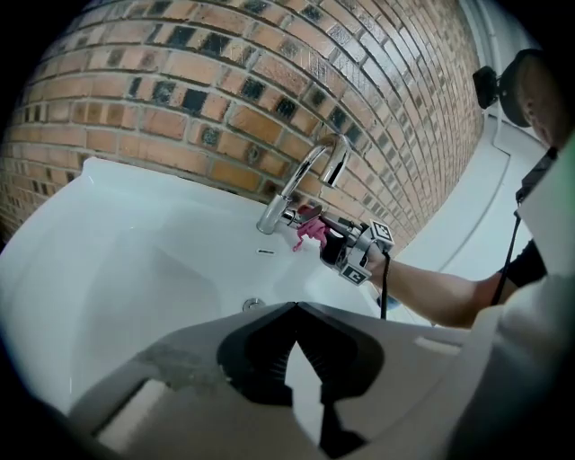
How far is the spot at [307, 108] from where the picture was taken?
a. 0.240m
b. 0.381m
a.
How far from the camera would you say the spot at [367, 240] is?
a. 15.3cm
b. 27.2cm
b.
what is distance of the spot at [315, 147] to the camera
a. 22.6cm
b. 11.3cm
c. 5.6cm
a.
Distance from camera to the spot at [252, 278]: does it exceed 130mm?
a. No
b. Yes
b.
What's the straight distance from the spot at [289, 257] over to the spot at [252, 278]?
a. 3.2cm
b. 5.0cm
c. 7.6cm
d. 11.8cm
d.
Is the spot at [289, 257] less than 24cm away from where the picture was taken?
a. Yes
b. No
b.
